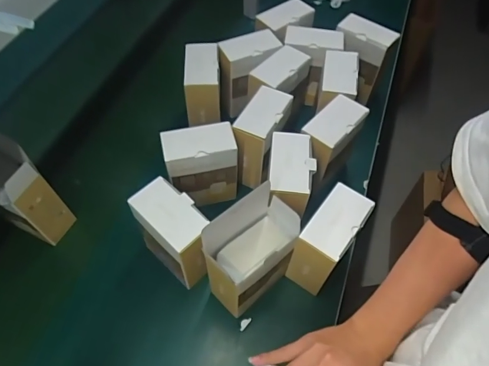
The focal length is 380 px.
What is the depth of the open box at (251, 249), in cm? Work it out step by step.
Edges: (211, 292), (297, 213)
Real size ~ 17.4 cm
Size in pixels = sqrt((297 - 211)**2 + (292 - 213)**2) = 117 px
Distance = focal length * real size / size in pixels = 380 * 17.4 / 117 = 56.5 cm
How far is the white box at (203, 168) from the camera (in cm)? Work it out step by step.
Edges: (196, 126), (209, 204)
Real size ~ 14.2 cm
Size in pixels = sqrt((209 - 196)**2 + (204 - 126)**2) = 79 px
Distance = focal length * real size / size in pixels = 380 * 14.2 / 79 = 68.3 cm
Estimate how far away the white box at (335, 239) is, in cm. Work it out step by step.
Edges: (358, 192), (296, 283)
Real size ~ 18.0 cm
Size in pixels = sqrt((358 - 296)**2 + (283 - 192)**2) = 110 px
Distance = focal length * real size / size in pixels = 380 * 18.0 / 110 = 62.2 cm
